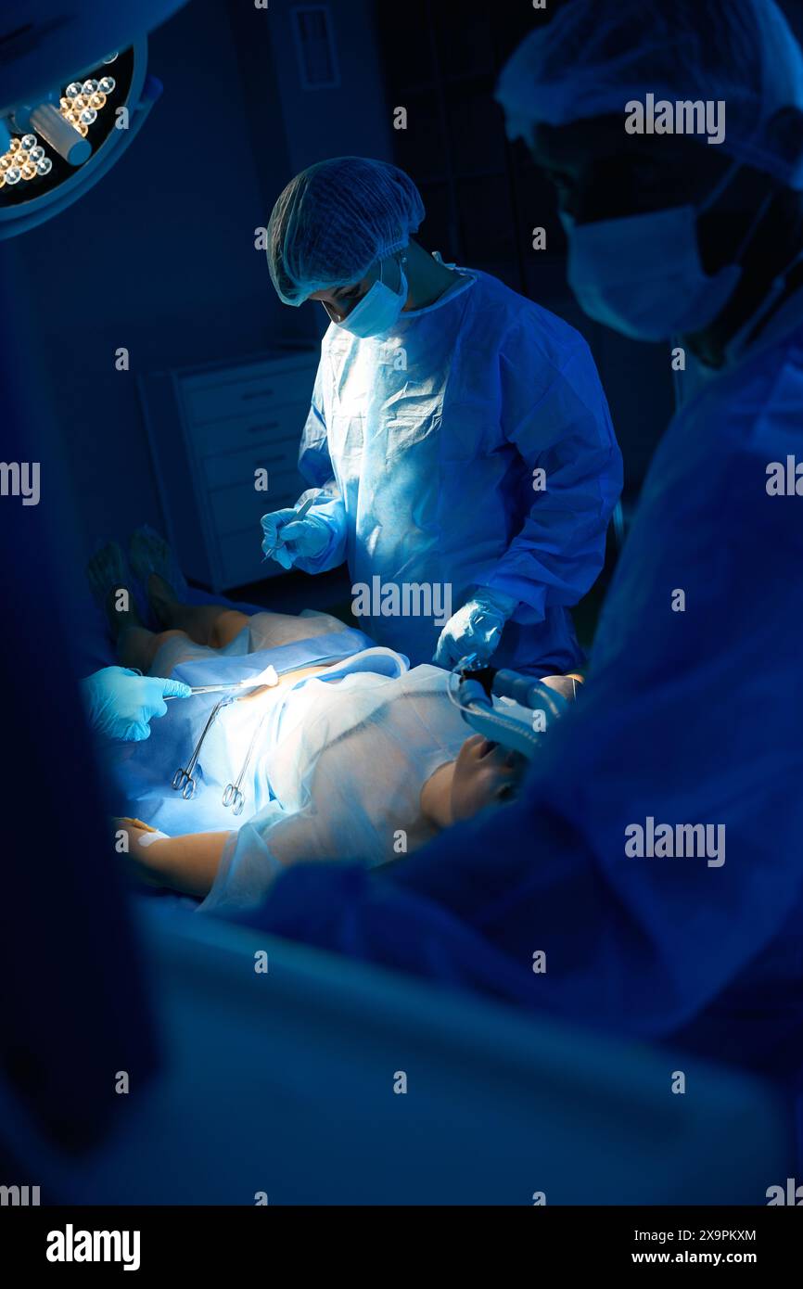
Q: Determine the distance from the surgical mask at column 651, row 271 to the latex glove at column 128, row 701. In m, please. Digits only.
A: 1.05
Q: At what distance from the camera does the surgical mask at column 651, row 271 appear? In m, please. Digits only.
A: 1.33
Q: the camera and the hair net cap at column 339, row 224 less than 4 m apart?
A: yes
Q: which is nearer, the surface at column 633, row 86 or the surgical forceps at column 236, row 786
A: surface at column 633, row 86
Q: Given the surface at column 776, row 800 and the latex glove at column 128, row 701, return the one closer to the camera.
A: surface at column 776, row 800
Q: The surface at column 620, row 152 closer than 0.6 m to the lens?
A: no
